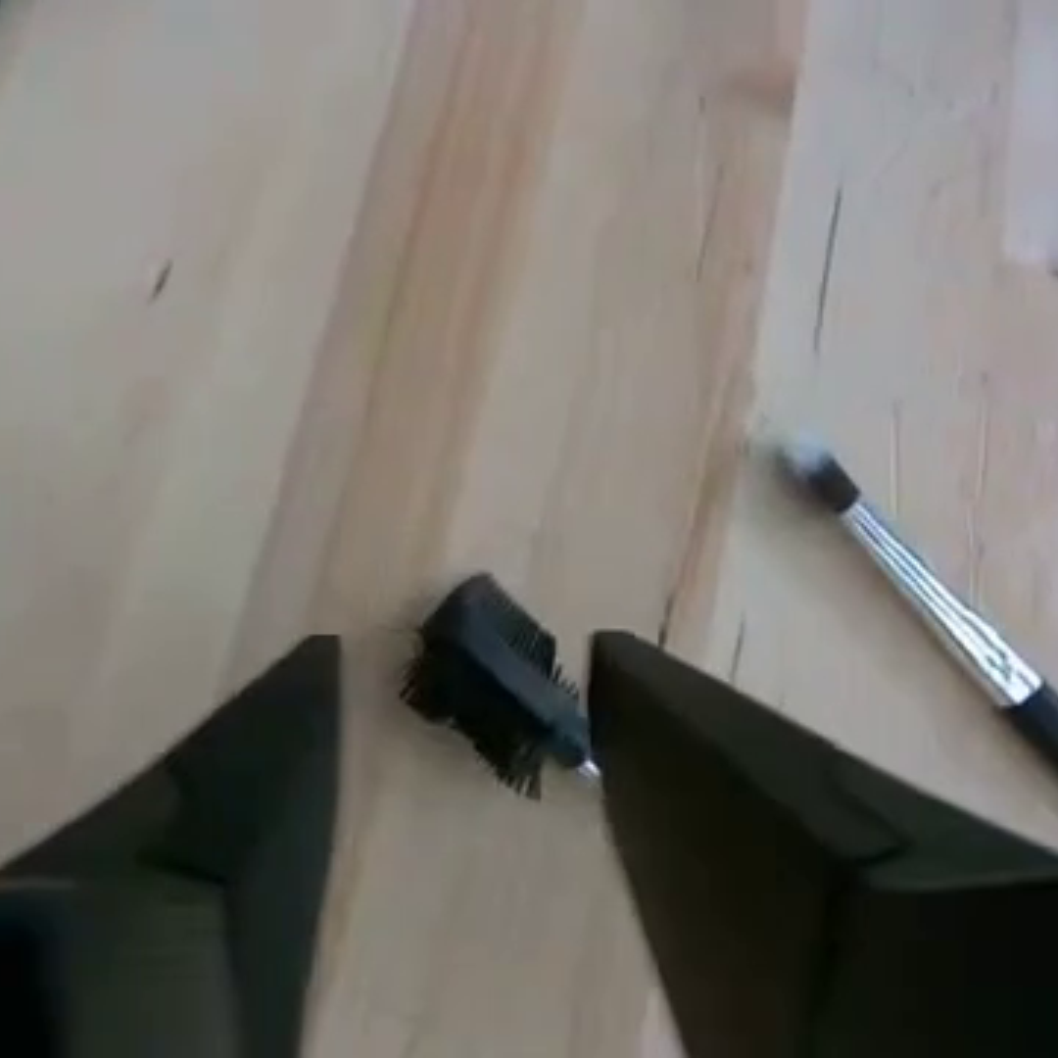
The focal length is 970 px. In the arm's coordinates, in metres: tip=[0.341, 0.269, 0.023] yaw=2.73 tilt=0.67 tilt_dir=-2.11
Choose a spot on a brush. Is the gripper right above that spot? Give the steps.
Brush: at (489, 689)
Spot straight below the gripper: (450, 717)
Gap right in the image ~ 0.005 m
Gap up in the image ~ 0.003 m
Image right, in the arm's axes = (cos(yaw), sin(yaw)) = (cos(2.73), sin(2.73)) = (-0.916, 0.400)
Image up, in the arm's axes = (-sin(yaw), cos(yaw)) = (-0.400, -0.916)
Move = gap right * image right + gap up * image up = 0.005 * (-0.916, 0.400) + 0.003 * (-0.400, -0.916) = (-0.006, -0.001) m
Goal = tip + move = (0.341, 0.269) + (-0.006, -0.001) = (0.335, 0.268) m
Distance to move = sqrt((-0.006)**2 + (-0.001)**2) = 0.006 m
Lined up (within 0.02 m)? 0.006 < 0.02, so yes
